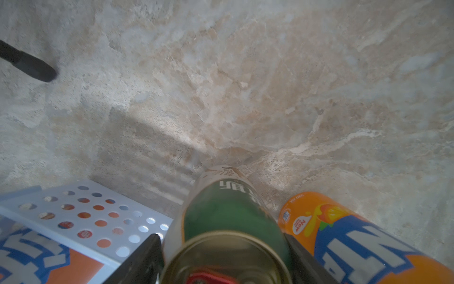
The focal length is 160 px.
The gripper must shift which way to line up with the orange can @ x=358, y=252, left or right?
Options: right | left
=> right
